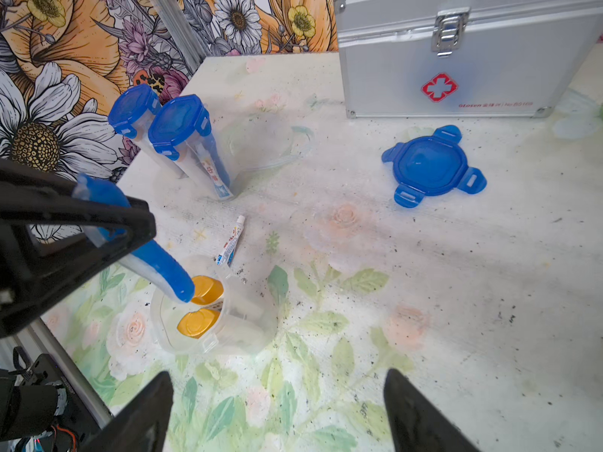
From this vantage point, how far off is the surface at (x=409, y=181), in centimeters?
35.8

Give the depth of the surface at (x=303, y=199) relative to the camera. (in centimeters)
40.2

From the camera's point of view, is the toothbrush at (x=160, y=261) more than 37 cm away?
no

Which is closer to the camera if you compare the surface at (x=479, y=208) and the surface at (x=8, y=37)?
surface at (x=479, y=208)

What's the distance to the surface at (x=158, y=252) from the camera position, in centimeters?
16.2

